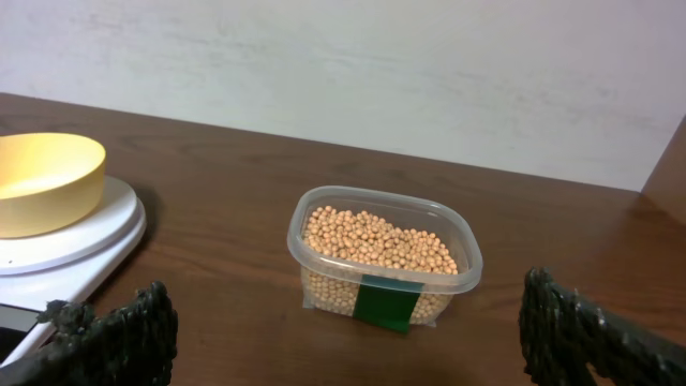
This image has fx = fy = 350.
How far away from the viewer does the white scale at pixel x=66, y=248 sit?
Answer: about 27.5 cm
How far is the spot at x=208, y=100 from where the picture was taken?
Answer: about 59.6 cm
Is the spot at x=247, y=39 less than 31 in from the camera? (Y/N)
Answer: Y
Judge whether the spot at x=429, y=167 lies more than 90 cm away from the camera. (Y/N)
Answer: N
